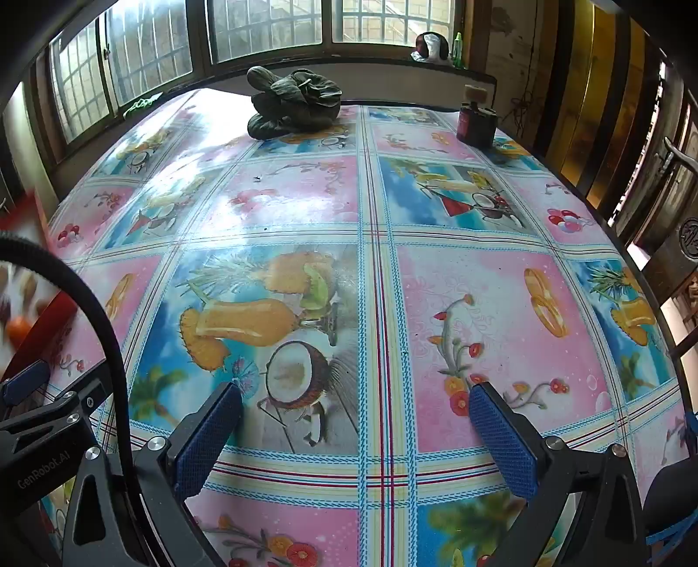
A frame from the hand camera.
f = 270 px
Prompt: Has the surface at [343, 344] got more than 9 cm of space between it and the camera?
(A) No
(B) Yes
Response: B

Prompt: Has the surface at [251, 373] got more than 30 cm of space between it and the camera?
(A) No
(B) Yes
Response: A

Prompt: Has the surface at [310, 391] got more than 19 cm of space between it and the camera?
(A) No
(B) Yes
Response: A

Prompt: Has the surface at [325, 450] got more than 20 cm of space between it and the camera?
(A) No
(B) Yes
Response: A

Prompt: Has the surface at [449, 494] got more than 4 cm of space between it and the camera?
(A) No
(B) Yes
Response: B

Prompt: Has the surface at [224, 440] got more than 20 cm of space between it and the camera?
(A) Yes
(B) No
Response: B

